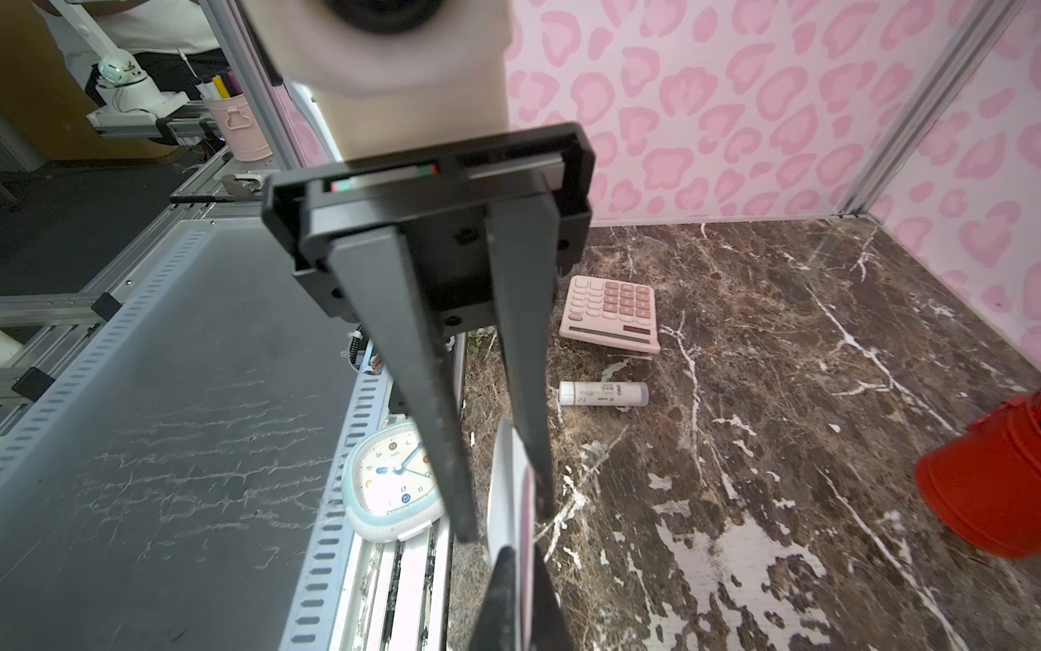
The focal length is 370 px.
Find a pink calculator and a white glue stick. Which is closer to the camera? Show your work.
Pink calculator: pixel (609, 310), depth ≈ 48.3 cm
White glue stick: pixel (583, 394), depth ≈ 40.6 cm
Compare the depths: 40.6 < 48.3
Closer: white glue stick
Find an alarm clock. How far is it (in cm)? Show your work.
Pixel: (392, 496)
Edge pixels: (369, 436), (405, 539)
Size in pixels = √((405 - 369)² + (539 - 436)²) = 109 px
Physical size ≈ 9.6 cm
Distance from the camera = focal length × physical size / size in pixels = 370 × 9.6 / 109 = 32.6 cm
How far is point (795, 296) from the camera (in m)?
0.528
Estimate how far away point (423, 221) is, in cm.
10.1
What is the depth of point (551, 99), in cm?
57.7
